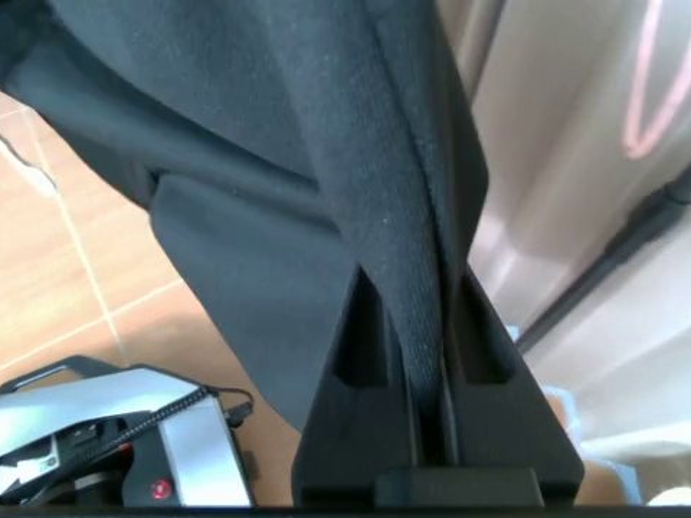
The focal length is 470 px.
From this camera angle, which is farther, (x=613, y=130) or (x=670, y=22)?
(x=613, y=130)

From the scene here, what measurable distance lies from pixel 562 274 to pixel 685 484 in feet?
1.498

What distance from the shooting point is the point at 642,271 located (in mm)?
684

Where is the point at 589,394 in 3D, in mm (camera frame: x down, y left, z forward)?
(304, -547, 1003)

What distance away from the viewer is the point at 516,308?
3.465ft

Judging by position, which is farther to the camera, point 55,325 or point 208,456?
point 55,325

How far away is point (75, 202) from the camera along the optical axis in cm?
133.9

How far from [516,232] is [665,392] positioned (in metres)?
0.381

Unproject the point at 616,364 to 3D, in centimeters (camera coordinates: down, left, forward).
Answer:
(21.1, -54.1, 89.0)

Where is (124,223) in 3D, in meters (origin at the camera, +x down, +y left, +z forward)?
(-0.098, 0.606, 1.309)

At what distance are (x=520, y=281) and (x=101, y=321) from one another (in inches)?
39.38

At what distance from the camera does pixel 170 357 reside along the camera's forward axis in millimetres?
1135

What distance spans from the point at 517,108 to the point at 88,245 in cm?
112.5

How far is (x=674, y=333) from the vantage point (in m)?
0.732

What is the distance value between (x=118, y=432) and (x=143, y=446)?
5.8cm

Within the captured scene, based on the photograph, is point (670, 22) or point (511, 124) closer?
point (670, 22)

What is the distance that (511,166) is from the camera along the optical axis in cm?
81.1

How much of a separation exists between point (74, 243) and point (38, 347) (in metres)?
0.287

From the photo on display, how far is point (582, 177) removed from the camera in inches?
27.21

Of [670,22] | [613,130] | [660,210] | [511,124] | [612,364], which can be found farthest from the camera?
[612,364]

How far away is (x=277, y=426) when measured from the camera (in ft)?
3.460

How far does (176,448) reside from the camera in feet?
2.619

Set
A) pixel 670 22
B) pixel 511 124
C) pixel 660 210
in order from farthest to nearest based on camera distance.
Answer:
pixel 511 124 → pixel 670 22 → pixel 660 210
